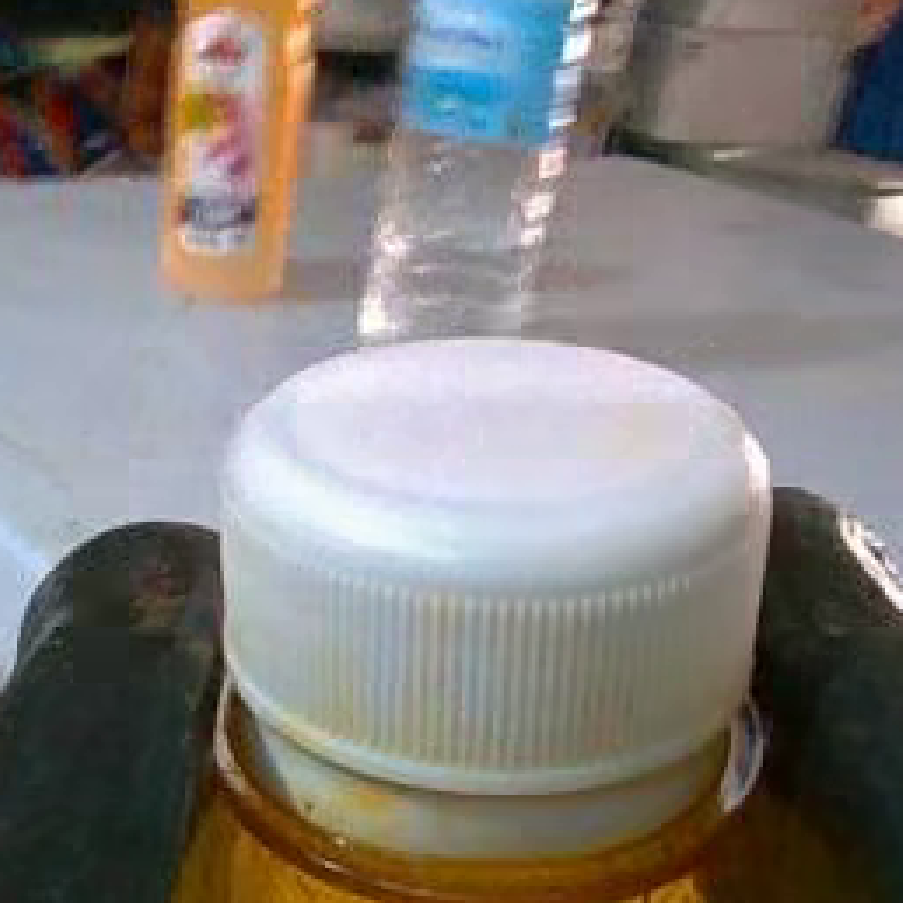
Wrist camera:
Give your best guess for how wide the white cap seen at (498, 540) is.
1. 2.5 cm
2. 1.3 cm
1
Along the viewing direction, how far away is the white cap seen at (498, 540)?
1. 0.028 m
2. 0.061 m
2
